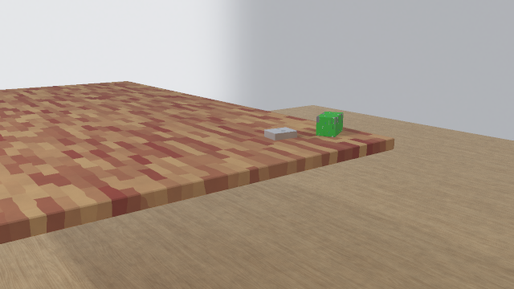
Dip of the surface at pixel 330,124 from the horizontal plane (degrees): 90
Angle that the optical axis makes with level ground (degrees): 14
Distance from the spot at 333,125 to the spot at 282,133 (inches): 5.2
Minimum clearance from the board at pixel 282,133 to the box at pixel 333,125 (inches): 2.1
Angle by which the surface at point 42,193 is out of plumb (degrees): 90
